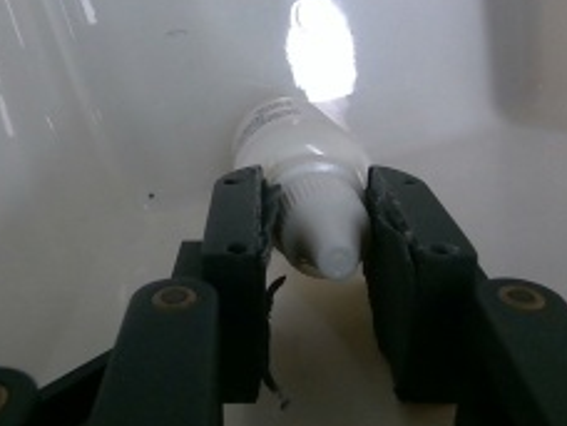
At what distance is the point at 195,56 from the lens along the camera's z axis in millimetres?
165

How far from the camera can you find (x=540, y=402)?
2.18 inches

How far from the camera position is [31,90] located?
15.8 centimetres

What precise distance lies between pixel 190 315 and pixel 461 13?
0.150 m

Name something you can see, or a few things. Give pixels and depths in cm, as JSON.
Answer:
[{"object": "small white bottle", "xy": [304, 178], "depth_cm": 10.9}]

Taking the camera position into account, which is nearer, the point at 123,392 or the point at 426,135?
the point at 123,392

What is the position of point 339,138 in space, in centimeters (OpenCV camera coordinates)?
(1.3, -1.8, 12.8)

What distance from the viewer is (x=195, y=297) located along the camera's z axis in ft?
0.235

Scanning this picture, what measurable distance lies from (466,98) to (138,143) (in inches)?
4.36

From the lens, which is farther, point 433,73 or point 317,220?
point 433,73

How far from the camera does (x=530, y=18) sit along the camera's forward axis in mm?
178

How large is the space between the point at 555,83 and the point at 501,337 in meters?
0.147

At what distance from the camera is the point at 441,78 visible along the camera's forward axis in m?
0.180

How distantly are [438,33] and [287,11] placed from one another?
5.1cm

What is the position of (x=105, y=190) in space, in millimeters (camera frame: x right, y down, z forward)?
(-57, -7, 172)

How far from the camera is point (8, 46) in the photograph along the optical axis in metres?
0.152

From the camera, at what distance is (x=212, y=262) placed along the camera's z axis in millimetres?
78

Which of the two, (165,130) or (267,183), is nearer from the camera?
(267,183)
